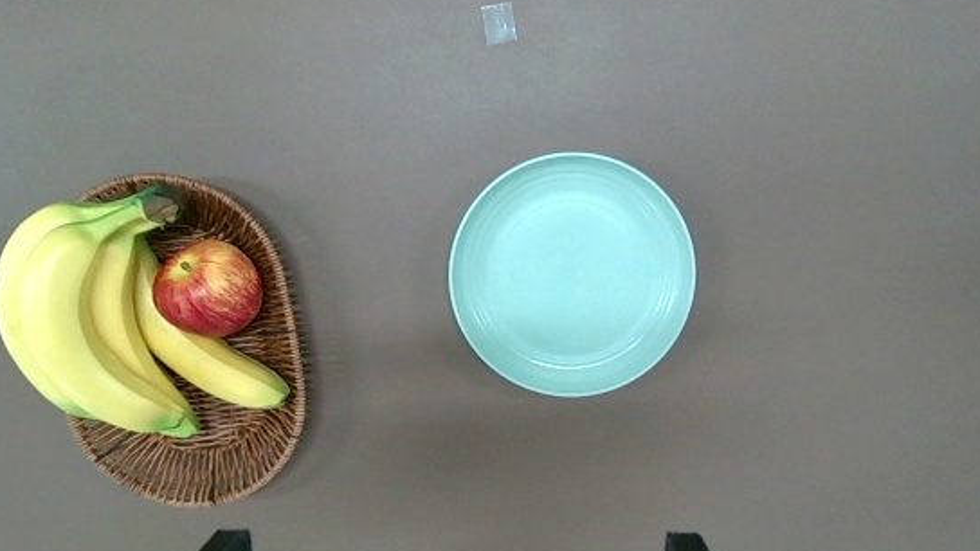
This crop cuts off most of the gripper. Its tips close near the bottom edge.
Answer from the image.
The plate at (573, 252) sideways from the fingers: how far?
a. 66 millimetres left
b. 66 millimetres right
b
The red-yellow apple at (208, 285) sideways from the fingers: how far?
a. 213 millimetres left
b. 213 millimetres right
a
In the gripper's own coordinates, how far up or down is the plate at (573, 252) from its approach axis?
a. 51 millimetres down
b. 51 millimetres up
b
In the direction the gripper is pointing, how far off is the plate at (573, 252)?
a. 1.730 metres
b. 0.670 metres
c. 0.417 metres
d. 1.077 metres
c
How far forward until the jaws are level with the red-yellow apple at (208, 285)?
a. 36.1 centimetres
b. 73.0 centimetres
a
